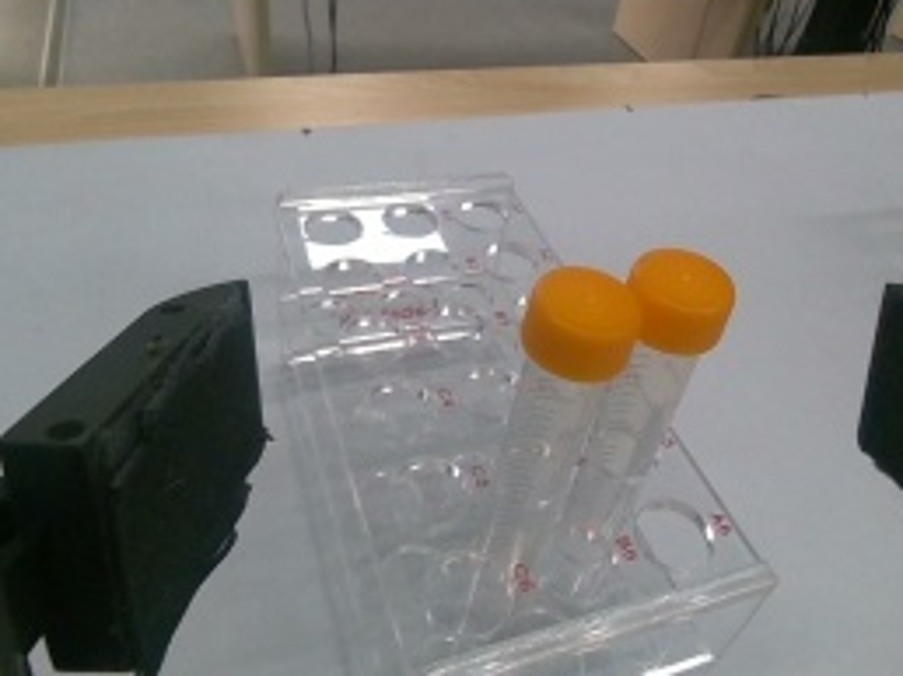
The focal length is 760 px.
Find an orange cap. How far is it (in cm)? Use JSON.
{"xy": [579, 330], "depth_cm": 13.3}
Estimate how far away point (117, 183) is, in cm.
34.7
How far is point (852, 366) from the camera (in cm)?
32.2
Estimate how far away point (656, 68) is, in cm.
58.1
